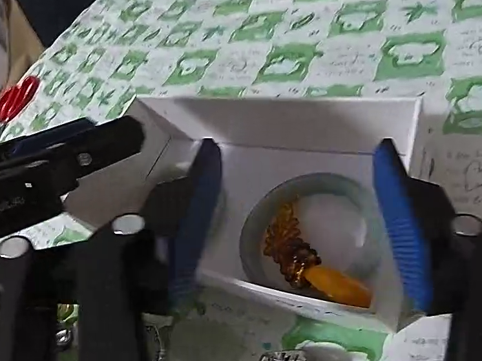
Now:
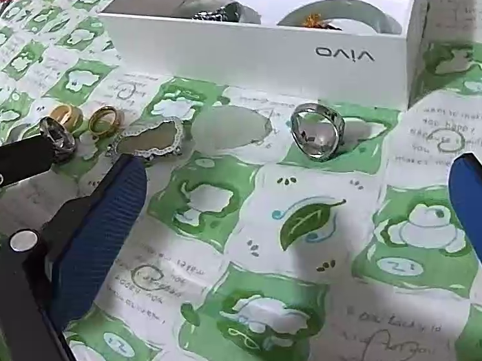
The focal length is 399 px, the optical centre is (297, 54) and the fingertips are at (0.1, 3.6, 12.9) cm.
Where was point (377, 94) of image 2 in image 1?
[356, 327]
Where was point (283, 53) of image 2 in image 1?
[255, 284]
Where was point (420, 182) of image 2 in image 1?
out of view
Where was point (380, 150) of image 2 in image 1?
out of view
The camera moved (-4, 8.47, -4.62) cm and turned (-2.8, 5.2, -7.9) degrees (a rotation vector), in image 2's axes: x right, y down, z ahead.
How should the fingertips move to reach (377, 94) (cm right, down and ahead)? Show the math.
Same point in image 1: (356, 327)
Lens distortion: too large to triangulate
Depth by eye ≈ 18.3 cm
Right of the camera = (x - centre x) × depth / focal length = (377 - 297) × 18.3 / 399 = 3.7 cm
Down from the camera = (y - centre y) × depth / focal length = (94 - 54) × 18.3 / 399 = 1.8 cm
Offset = (right, down, depth) - fingertips = (3.7, 1.8, 18.3) - (0.1, 3.6, 12.9) = (3.6, -1.8, 5.4) cm
Would the fingertips close on that exact spot? no
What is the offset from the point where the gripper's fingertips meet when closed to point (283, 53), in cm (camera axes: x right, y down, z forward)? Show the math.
Same point in image 1: (255, 284)
Lens distortion: too large to triangulate
Depth by eye ≈ 18.6 cm
Right of the camera = (x - centre x) × depth / focal length = (283 - 297) × 18.6 / 399 = -0.7 cm
Down from the camera = (y - centre y) × depth / focal length = (53 - 54) × 18.6 / 399 = 0.0 cm
Offset = (right, down, depth) - fingertips = (-0.7, 0.0, 18.6) - (0.1, 3.6, 12.9) = (-0.8, -3.6, 5.7) cm
Would the fingertips close on that exact spot? no
